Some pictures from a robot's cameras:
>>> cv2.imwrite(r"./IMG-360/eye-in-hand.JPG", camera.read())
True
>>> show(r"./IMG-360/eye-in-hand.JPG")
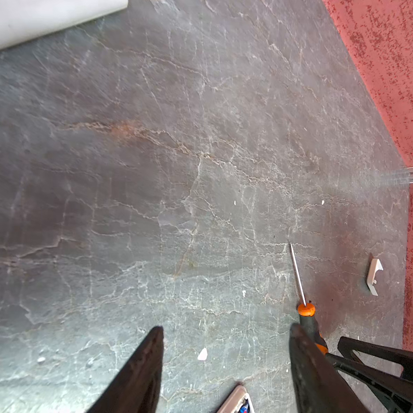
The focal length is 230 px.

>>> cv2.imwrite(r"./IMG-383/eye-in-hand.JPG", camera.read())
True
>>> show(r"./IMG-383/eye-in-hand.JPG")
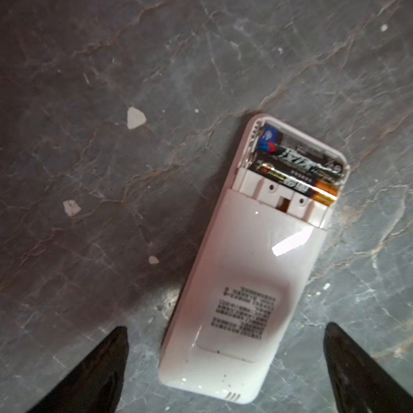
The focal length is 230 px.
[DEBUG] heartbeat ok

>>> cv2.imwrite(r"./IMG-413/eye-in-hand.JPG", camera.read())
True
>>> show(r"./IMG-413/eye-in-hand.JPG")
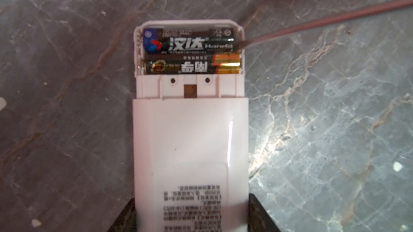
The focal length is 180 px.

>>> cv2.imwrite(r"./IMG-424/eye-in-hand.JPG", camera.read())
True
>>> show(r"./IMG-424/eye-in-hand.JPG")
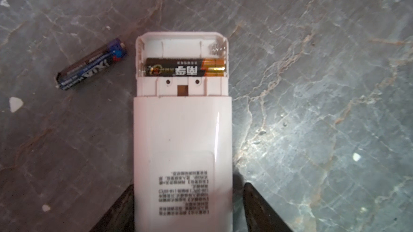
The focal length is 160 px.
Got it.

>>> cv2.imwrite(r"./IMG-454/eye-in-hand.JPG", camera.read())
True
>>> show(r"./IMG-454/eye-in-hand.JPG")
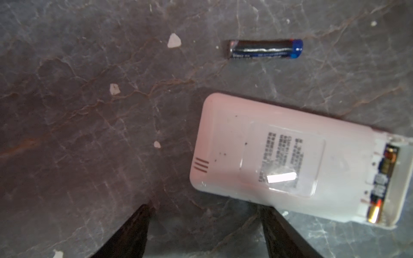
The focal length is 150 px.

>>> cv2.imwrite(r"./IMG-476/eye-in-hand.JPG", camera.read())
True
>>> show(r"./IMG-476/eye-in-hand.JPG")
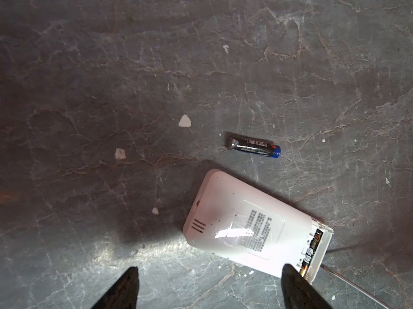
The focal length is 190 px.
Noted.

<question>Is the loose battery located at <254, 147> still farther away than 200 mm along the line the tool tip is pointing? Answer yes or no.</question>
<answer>No.</answer>
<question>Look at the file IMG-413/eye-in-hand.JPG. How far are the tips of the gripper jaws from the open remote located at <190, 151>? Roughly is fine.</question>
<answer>33 mm.</answer>
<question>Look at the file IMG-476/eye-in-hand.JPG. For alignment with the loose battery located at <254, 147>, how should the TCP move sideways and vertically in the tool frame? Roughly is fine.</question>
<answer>Right by 35 mm, then up by 36 mm.</answer>
